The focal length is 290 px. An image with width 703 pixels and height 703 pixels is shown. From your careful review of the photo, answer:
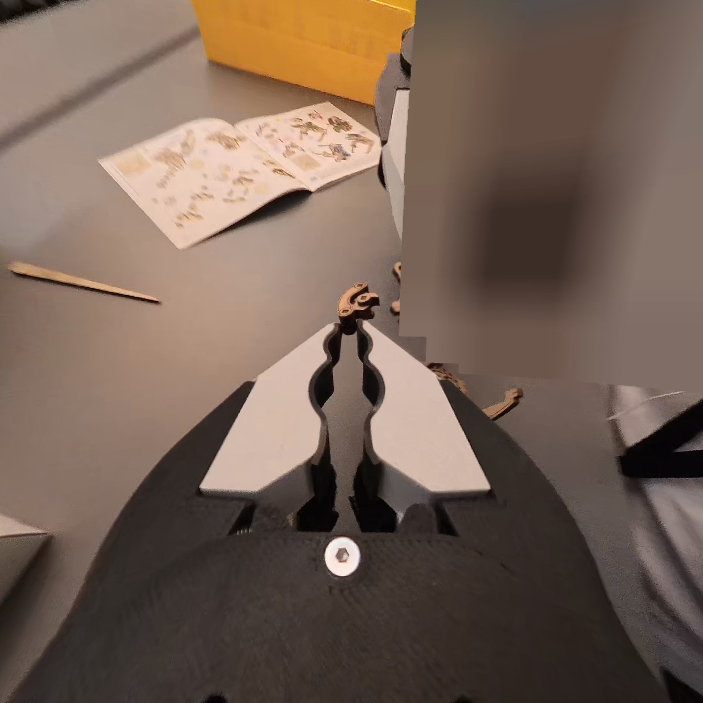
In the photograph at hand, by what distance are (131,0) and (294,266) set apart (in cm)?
60.7

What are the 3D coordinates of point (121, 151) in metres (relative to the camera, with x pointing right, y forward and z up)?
(-0.233, 0.300, 0.203)

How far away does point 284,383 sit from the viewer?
9.5 centimetres

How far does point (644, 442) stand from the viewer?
218mm

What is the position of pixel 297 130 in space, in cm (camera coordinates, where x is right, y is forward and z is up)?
(-6.8, 36.9, 27.7)

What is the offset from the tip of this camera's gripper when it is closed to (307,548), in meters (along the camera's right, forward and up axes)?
(-0.007, -0.101, -0.049)

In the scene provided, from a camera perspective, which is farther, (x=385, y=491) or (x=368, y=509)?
(x=368, y=509)

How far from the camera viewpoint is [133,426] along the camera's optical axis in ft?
0.600

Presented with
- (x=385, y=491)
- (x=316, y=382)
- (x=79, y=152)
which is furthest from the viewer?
(x=79, y=152)

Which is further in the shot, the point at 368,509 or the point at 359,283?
the point at 368,509

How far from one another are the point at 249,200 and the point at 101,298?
0.497 ft

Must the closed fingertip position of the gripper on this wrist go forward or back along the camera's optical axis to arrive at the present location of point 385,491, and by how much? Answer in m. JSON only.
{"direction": "back", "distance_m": 0.081}

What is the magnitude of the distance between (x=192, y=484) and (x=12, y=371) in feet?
0.708

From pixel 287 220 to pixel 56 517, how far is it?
273mm

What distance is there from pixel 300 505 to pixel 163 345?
18.7 cm

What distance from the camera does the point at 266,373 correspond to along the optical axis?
0.326 ft

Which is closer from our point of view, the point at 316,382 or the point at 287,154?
the point at 316,382

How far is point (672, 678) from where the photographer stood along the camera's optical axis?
0.823ft

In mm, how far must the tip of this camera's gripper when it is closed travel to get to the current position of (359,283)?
24

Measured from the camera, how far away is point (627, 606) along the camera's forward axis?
0.177 m

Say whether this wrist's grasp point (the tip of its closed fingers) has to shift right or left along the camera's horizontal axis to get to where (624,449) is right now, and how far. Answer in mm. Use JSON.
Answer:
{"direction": "right", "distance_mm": 216}

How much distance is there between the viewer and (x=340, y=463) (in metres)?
0.192

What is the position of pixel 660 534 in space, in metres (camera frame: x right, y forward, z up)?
(0.232, 0.221, -0.137)

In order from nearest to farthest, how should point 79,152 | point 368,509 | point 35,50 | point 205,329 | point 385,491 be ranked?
point 385,491, point 368,509, point 205,329, point 79,152, point 35,50

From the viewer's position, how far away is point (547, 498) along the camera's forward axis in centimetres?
6.2

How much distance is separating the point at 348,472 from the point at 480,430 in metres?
0.131

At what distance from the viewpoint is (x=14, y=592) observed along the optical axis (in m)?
0.141
